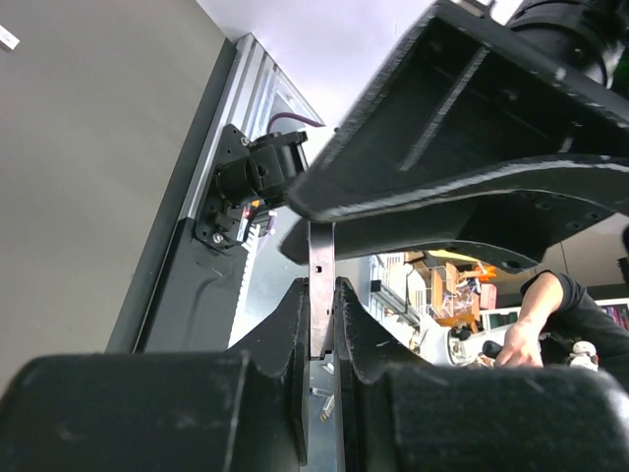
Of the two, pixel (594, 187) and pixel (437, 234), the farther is pixel (437, 234).
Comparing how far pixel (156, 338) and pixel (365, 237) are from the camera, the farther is pixel (156, 338).
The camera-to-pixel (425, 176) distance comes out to 5.1 inches.
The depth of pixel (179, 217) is 19.4 inches.
